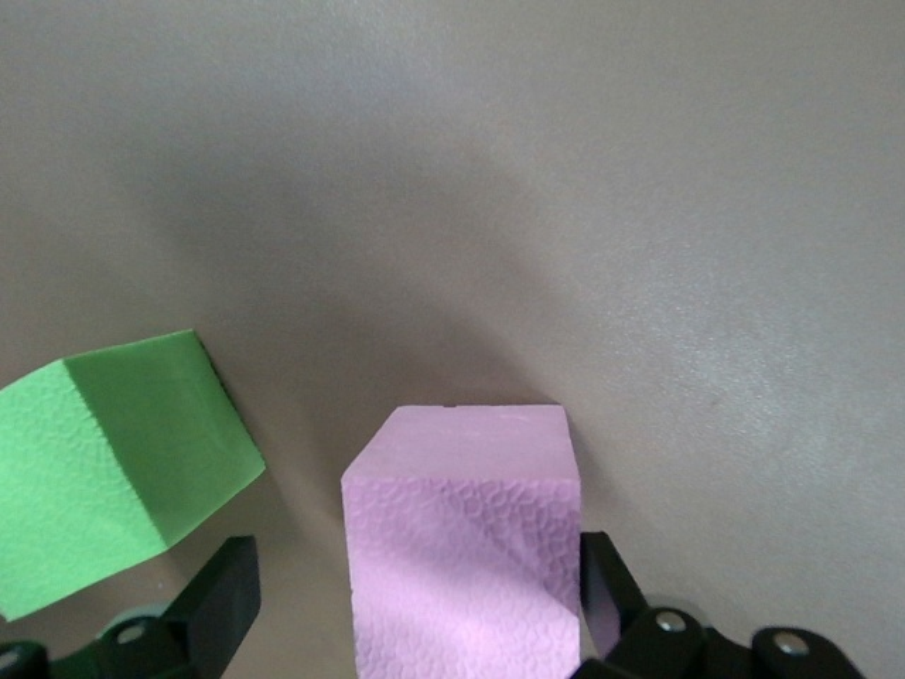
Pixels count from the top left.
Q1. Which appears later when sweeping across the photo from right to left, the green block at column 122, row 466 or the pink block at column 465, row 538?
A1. the green block

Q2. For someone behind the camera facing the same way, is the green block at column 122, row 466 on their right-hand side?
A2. no

